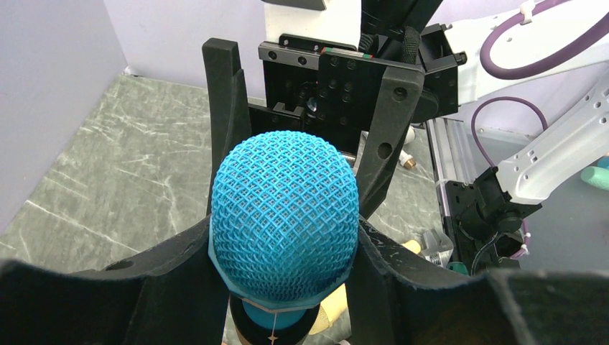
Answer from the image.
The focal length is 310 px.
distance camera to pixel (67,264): 17.5 inches
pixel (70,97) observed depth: 21.6 inches
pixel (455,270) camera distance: 19.9 inches
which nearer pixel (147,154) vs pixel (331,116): Pixel (331,116)
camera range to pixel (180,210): 20.4 inches
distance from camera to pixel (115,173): 21.2 inches
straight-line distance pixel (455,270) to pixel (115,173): 23.7 inches
